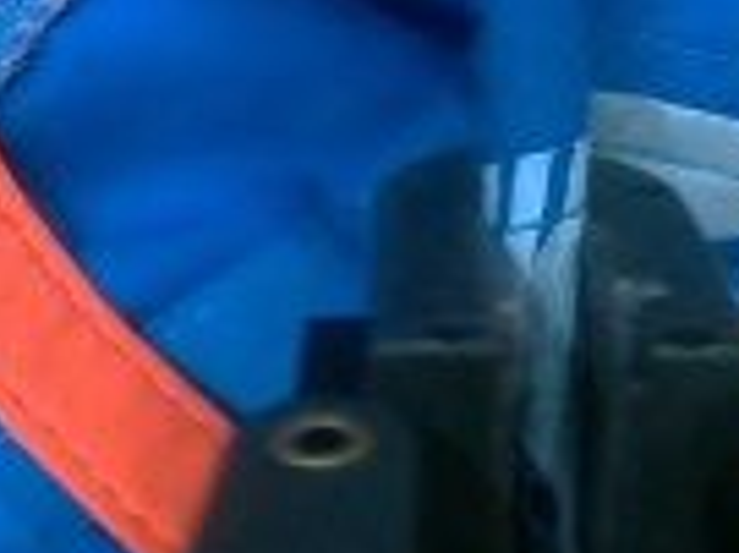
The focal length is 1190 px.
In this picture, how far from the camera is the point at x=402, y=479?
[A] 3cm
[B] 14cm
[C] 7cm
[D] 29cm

C

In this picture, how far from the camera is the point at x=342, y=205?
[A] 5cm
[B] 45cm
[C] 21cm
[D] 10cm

D

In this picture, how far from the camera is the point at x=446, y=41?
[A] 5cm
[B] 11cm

B

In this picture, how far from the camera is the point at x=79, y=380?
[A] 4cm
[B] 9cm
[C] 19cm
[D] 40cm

B

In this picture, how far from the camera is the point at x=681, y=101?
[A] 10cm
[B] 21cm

A

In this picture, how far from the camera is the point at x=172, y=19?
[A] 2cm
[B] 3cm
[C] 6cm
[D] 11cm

D

